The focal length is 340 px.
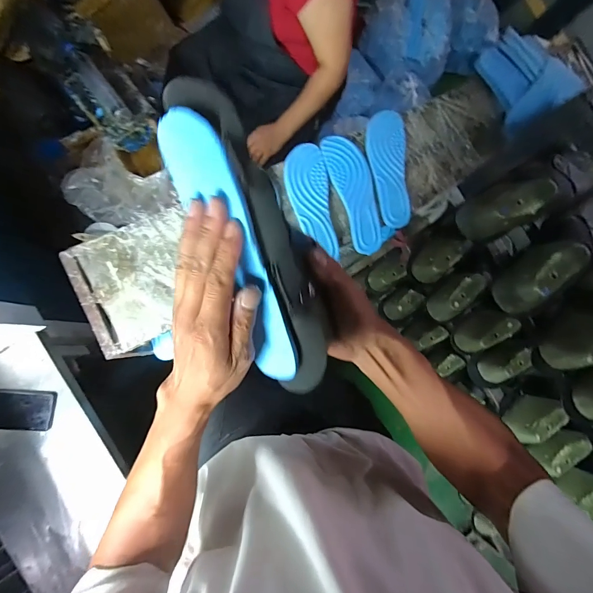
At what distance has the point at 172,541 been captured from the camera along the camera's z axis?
1.203ft

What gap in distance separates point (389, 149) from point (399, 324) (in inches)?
20.42

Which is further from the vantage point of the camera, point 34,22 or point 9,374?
point 34,22

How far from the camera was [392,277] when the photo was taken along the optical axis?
941mm

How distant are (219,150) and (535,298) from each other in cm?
48.0

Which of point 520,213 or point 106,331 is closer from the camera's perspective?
point 520,213

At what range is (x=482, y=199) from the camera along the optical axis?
1.665ft

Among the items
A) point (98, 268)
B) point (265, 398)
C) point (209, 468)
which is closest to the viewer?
point (209, 468)

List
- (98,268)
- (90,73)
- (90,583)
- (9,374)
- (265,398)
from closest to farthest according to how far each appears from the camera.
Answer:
(90,583) → (265,398) → (98,268) → (9,374) → (90,73)

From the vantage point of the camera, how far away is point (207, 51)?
1049 mm

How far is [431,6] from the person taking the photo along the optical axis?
1.39 metres

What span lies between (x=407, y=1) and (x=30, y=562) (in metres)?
2.11

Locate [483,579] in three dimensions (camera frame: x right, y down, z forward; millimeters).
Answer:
(132, 200, 240)

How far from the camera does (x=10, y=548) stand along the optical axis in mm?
658

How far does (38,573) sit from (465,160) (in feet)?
3.88

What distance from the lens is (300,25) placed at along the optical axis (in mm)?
895

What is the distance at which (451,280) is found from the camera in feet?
2.47

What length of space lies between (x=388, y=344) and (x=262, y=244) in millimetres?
182

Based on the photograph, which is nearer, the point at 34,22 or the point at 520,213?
the point at 520,213

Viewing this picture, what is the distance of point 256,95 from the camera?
43.91 inches

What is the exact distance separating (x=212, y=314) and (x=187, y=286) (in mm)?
35

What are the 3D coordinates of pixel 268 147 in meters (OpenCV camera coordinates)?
(-0.080, -0.432, 0.985)

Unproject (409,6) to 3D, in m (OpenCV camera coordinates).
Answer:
(0.465, -1.198, 1.400)
